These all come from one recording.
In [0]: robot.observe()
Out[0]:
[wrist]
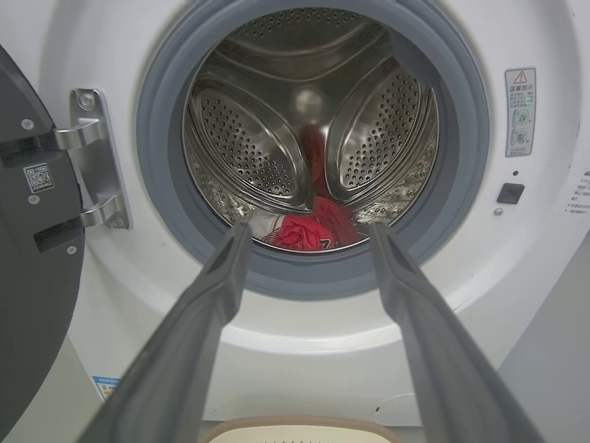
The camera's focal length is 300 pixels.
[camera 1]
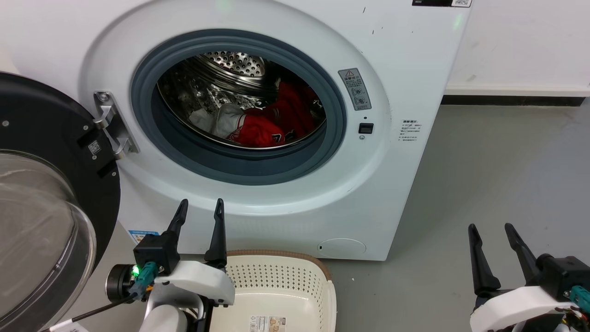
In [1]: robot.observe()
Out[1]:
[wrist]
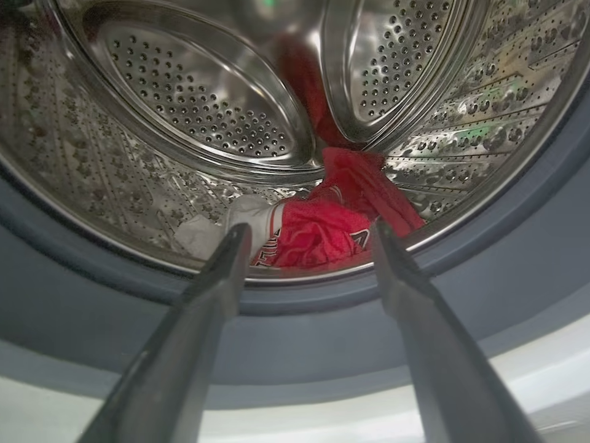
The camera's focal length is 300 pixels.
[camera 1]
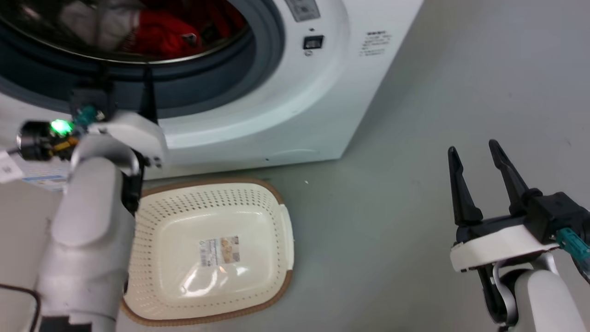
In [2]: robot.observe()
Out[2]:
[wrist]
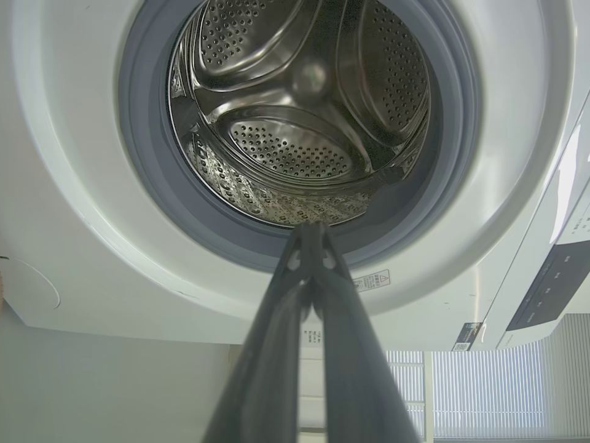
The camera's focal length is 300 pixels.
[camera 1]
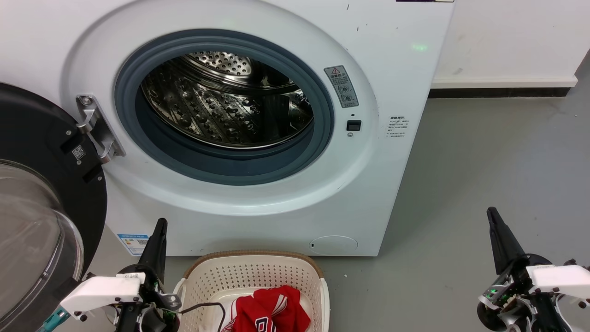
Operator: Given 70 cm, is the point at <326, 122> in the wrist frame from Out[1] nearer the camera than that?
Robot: Yes.
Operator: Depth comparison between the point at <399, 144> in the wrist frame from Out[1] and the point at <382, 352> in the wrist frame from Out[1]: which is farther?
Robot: The point at <399, 144> in the wrist frame from Out[1].
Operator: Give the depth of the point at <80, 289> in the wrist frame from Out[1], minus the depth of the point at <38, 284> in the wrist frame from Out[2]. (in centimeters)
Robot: -27.1 cm.
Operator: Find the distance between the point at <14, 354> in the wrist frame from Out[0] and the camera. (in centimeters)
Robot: 27.1 cm.
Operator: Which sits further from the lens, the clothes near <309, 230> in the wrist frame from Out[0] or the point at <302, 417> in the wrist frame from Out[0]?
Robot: The clothes near <309, 230> in the wrist frame from Out[0].
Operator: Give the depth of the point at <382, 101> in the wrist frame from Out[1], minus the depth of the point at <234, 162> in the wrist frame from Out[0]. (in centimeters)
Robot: -25.5 cm.
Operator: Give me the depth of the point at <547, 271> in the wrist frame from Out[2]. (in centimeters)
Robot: 33.8 cm.
